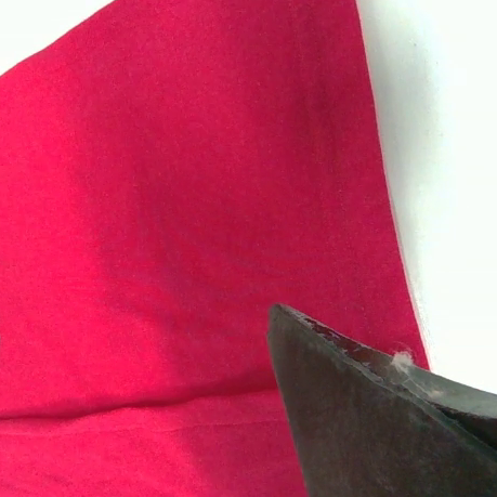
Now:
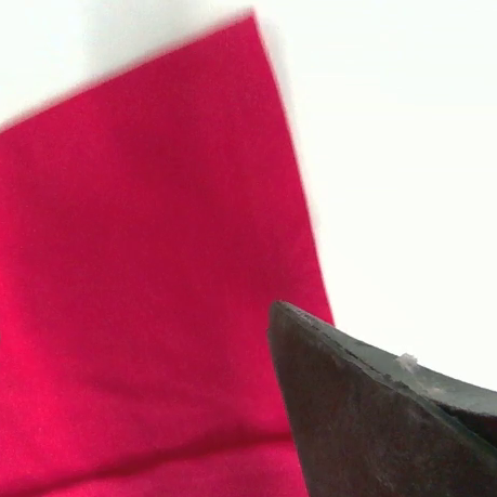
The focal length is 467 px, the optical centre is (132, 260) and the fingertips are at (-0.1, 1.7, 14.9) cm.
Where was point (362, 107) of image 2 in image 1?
out of view
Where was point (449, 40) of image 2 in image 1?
out of view
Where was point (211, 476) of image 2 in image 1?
[246, 419]
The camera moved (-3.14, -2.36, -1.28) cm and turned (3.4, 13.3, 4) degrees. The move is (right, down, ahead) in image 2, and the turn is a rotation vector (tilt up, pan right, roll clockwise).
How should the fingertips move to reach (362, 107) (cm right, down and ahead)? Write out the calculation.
In image 1: out of view, so can't triangulate
Depth ≈ 18.7 cm
Right of the camera = (x − centre x) × depth ÷ focal length = (362 − 132) × 18.7 ÷ 467 = 9.2 cm
Down from the camera = (y − centre y) × depth ÷ focal length = (107 − 260) × 18.7 ÷ 467 = -6.1 cm
From the fingertips = (right, down, depth) − fingertips = (9.2, -6.1, 18.7) − (-0.1, 1.7, 14.9) = (9.3, -7.8, 3.8) cm
Would the fingertips close on that exact spot? no
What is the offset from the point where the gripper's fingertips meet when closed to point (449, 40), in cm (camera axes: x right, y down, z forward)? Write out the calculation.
In image 1: out of view, so can't triangulate
Depth ≈ 17.4 cm
Right of the camera ≈ 12.0 cm
Down from the camera ≈ -8.3 cm
From the fingertips = (right, down, depth) − fingertips = (12.0, -8.3, 17.4) − (-0.1, 1.7, 14.9) = (12.1, -10.0, 2.5) cm
Would the fingertips close on that exact spot? no
